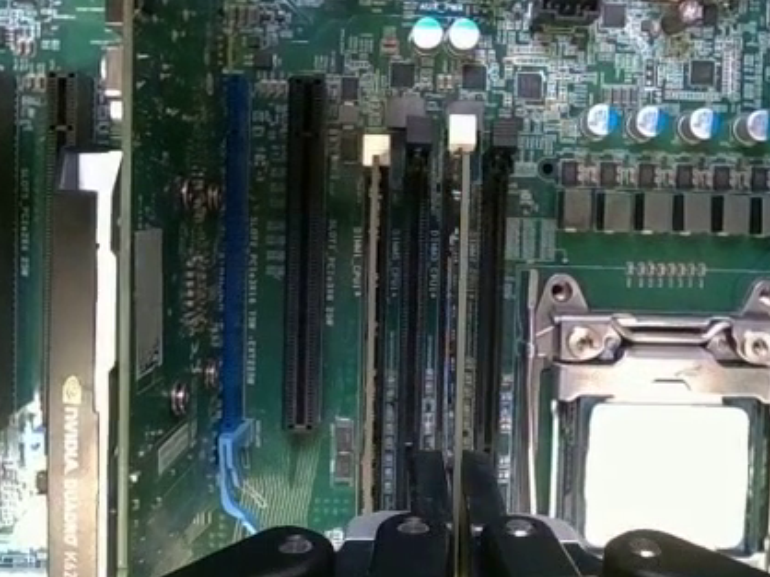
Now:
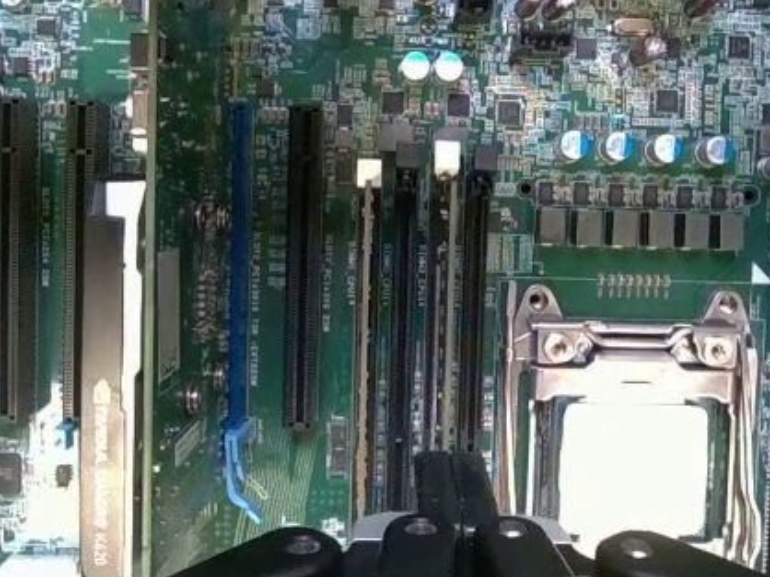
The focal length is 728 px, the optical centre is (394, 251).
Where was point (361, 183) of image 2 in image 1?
[368, 161]
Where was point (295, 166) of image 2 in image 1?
[295, 143]
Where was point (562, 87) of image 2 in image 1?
[588, 57]
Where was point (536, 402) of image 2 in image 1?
[560, 403]
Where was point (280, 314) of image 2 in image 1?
[280, 306]
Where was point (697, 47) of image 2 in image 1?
[735, 13]
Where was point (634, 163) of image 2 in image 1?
[667, 140]
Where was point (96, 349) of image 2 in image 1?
[66, 341]
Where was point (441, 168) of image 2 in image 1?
[455, 144]
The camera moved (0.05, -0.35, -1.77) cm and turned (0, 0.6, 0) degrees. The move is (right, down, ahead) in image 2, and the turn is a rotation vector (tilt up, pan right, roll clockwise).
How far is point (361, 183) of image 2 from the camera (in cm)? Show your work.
Match in image 1: (368, 161)
Lens distortion: small
With the camera's turn undone = (368, 161) rotated by (0, -0.6, 0) degrees = (360, 161)
Parallax in y = 161 − 183 = -22 px
Pixels from centre = 161 − 251 = -90 px
Depth = (focal length × move down − pixels from centre × move ahead) ÷ parallax = (728 × (-0.35) − (-90) × (-1.77)) ÷ (-22) = (-254.8 − 159.3) ÷ (-22) = -414.1 ÷ (-22) = 18.8 cm
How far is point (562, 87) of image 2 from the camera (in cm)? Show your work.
Match in image 1: (588, 57)
Lens distortion: small
With the camera's turn undone = (588, 57) rotated by (0, -0.6, 0) degrees = (580, 58)
Parallax in y = 58 − 87 = -29 px
Pixels from centre = 58 − 251 = -193 px
Depth = (focal length × move down − pixels from centre × move ahead) ÷ parallax = (728 × (-0.35) − (-193) × (-1.77)) ÷ (-29) = (-254.8 − 341.61) ÷ (-29) = -596.41 ÷ (-29) = 20.6 cm
